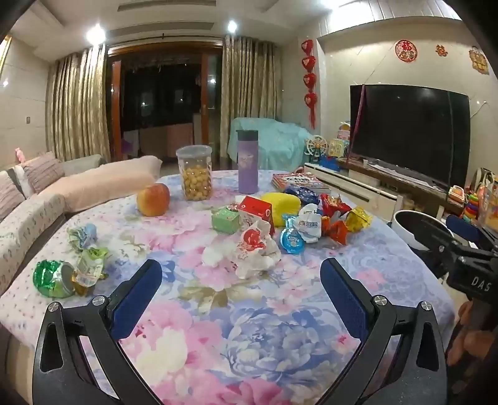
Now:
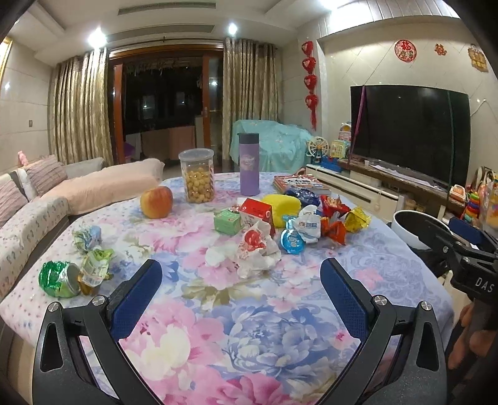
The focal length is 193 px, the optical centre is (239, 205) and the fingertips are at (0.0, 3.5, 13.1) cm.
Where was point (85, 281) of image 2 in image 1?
[79, 281]
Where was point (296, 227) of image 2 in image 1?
[296, 226]
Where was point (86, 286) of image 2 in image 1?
[81, 286]
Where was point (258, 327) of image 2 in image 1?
[258, 330]
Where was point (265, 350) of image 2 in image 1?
[266, 354]
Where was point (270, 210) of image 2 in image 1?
[270, 209]
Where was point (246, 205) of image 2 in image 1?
[245, 203]
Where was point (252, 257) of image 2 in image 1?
[252, 257]
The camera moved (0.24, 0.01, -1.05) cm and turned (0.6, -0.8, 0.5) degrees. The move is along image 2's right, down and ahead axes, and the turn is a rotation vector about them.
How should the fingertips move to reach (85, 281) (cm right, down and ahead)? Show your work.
Match in image 1: (79, 281)
Lens distortion: too large to triangulate
Estimated depth ≈ 19.5 cm
Right of the camera ≈ -22.3 cm
Down from the camera ≈ 11.0 cm
From the fingertips = (right, down, depth) − fingertips = (-22.3, 11.0, 19.5) − (0.0, 3.5, 13.1) = (-22.3, 7.5, 6.4) cm
Is that point where the fingertips would close? no
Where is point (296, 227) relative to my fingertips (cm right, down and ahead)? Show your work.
Match in image 1: (296, 226)
Lens distortion: small
Without the rotation = (296, 226) rotated by (-0.6, 0.8, -0.5) degrees = (299, 228)
Shift in x = 299 − 296 = 3 px, too small to triangulate
Estimated depth ≈ 35.1 cm
Right of the camera ≈ 10.7 cm
Down from the camera ≈ 4.1 cm
From the fingertips = (right, down, depth) − fingertips = (10.7, 4.1, 35.1) − (0.0, 3.5, 13.1) = (10.7, 0.6, 22.0) cm
Is that point where the fingertips would close? no
